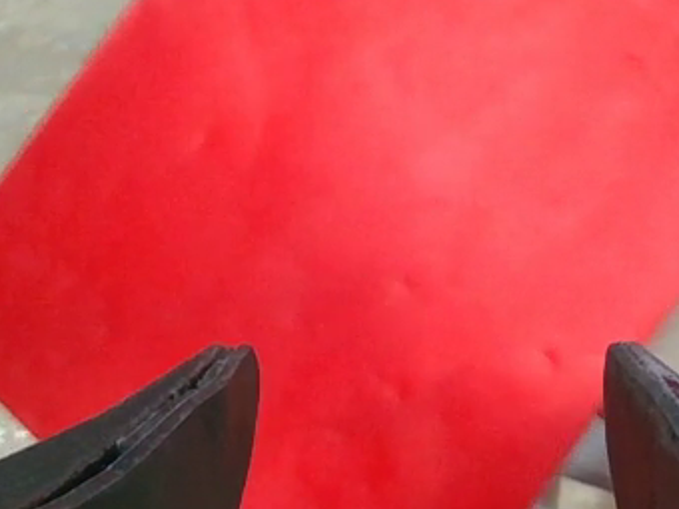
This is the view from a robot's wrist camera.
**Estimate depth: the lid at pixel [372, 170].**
24.4cm

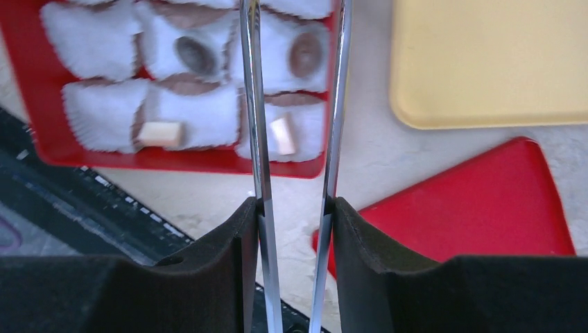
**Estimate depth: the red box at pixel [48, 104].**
26.0cm

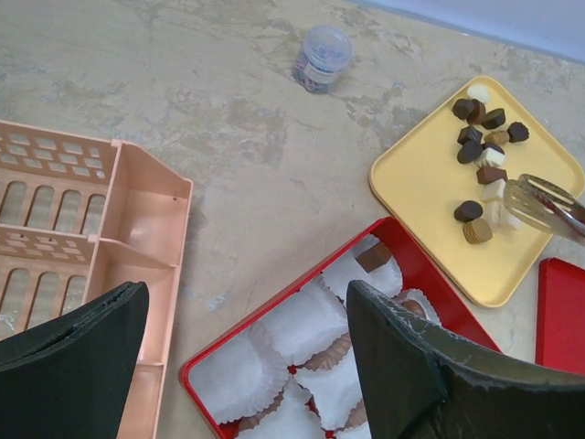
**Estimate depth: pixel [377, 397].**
11.2cm

